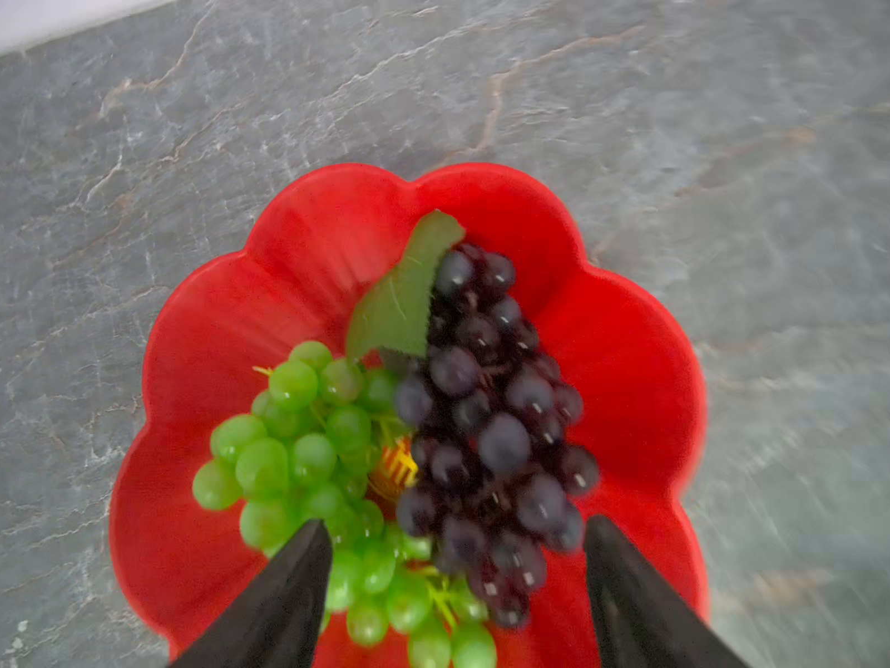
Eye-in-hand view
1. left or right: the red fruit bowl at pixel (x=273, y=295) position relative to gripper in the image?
Left
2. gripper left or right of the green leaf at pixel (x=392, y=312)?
Right
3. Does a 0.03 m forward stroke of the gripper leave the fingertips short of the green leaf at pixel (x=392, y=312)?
Yes
